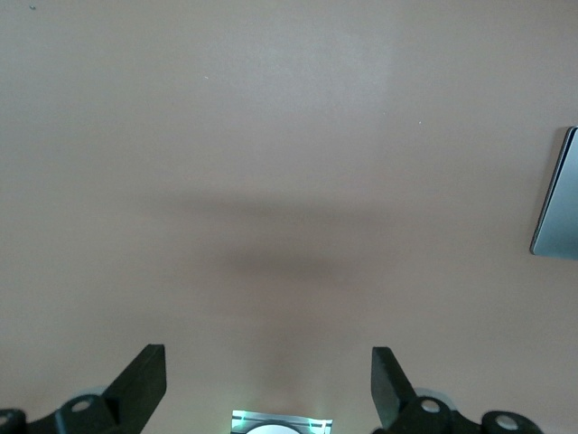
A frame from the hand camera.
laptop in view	true
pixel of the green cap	green cap not found
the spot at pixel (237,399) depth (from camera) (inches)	26.1
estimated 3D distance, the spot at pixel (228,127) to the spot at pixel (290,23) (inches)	6.8
